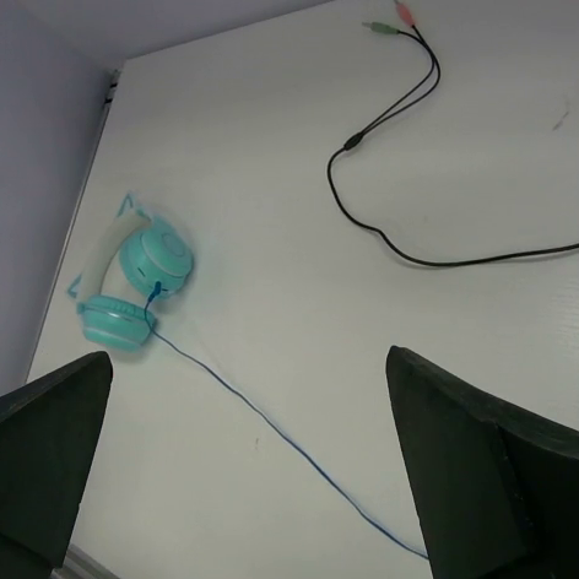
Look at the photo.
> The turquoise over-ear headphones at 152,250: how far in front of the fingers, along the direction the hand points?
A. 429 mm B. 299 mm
B. 299 mm
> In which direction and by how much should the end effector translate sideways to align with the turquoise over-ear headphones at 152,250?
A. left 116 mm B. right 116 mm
A. left 116 mm
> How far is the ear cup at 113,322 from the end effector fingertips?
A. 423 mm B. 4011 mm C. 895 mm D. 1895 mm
A. 423 mm
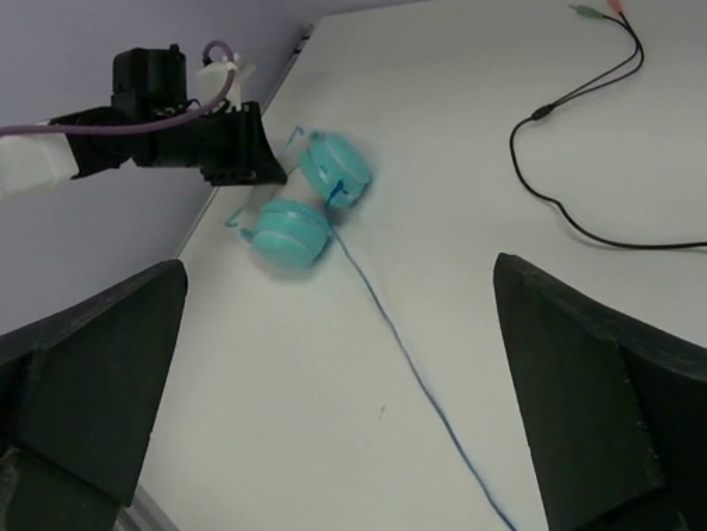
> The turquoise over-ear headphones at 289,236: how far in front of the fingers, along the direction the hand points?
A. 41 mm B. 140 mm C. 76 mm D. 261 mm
D. 261 mm
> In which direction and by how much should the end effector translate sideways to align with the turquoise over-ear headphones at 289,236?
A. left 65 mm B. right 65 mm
A. left 65 mm
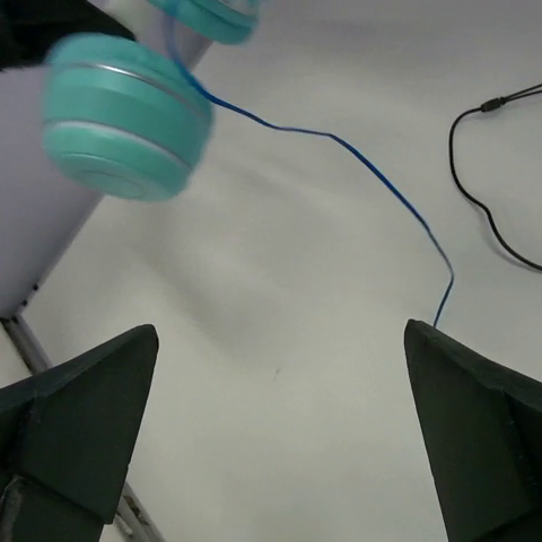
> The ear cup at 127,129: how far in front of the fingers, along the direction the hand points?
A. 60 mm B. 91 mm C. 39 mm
B. 91 mm
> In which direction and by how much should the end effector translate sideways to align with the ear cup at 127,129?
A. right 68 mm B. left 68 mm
B. left 68 mm
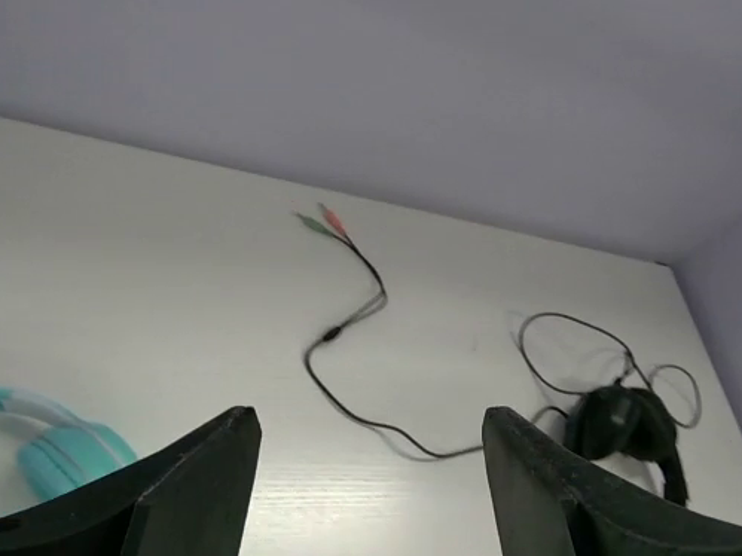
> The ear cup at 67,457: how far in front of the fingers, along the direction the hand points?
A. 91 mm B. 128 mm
A. 91 mm
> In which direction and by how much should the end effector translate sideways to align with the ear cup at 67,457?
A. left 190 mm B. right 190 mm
A. left 190 mm
